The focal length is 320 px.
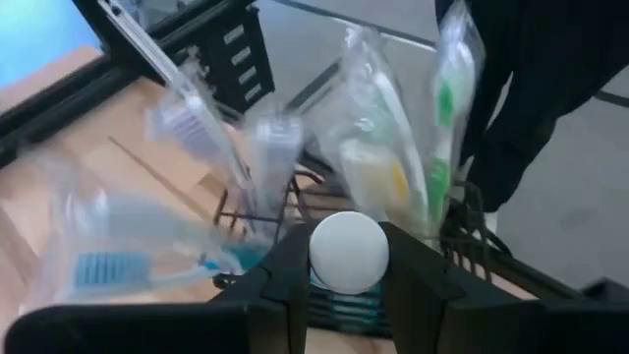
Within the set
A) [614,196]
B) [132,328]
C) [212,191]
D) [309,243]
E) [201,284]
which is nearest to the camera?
[132,328]

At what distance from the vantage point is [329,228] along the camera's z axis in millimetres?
91

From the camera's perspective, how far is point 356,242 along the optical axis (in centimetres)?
9.0

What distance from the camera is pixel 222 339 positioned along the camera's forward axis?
36mm

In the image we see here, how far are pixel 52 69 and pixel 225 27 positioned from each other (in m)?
0.280

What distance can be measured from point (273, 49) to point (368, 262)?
2.107 metres

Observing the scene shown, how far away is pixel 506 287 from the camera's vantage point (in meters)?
0.244

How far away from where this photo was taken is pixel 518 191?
123.9 centimetres

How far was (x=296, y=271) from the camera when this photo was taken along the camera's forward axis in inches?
2.77

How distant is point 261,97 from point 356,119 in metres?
0.599

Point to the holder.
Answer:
(294,212)

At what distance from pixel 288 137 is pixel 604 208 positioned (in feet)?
4.883

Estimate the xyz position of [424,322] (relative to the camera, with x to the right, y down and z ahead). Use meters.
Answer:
(0.023, 0.030, 0.067)

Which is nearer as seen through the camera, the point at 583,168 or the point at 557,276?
the point at 557,276

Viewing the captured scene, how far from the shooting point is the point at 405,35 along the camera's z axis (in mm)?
1870

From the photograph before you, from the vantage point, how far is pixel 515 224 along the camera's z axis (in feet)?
3.828

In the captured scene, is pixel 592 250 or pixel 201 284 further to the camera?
pixel 592 250

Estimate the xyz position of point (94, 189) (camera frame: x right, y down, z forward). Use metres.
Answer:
(-0.247, 0.010, 0.351)
